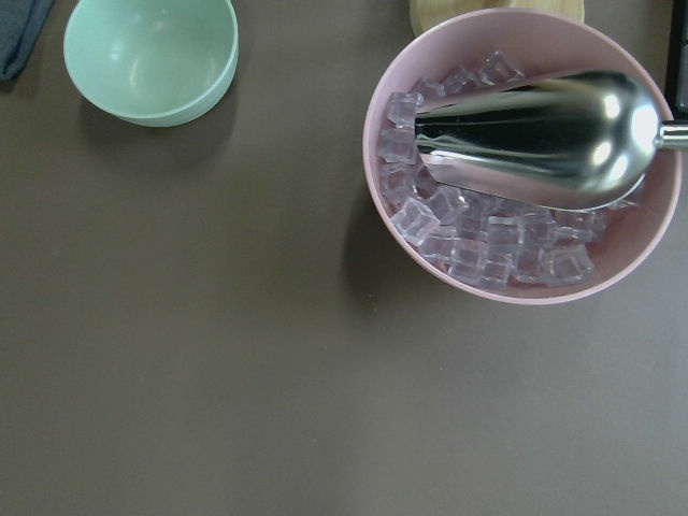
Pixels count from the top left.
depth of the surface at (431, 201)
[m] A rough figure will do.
~0.34 m

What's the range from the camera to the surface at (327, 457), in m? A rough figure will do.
~0.37 m

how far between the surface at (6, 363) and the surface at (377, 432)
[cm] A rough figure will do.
~29 cm

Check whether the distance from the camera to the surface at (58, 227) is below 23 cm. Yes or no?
no

